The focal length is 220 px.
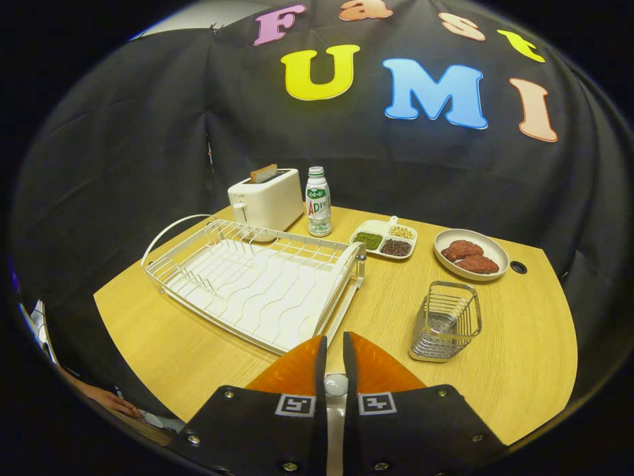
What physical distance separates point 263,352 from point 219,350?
0.08 meters

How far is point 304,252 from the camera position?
52.2 centimetres

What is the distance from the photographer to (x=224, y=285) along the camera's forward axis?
0.43 m

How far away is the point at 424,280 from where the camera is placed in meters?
0.41

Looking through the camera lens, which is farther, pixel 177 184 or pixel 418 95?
pixel 177 184

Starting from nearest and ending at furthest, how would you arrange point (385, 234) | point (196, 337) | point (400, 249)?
point (196, 337), point (400, 249), point (385, 234)

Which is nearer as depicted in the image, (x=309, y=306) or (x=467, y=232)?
(x=309, y=306)

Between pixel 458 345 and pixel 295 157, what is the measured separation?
2.860 feet

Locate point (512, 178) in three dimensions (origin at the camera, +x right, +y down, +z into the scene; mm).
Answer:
(669, -254, 527)

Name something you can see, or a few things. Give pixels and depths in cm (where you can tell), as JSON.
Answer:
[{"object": "desk", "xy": [523, 362]}, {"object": "basket", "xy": [448, 322], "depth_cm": 29.2}, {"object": "dish rack", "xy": [250, 279], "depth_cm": 44.1}]

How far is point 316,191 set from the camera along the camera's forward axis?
0.53 metres

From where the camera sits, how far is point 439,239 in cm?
52.6

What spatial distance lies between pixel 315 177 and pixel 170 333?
501 mm

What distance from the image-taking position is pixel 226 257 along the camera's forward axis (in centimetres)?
52.2

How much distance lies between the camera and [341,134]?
2.408ft

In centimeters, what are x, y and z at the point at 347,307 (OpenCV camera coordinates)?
(4.9, 13.2, 35.1)

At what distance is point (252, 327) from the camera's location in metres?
0.33

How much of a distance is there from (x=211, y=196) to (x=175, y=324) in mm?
915
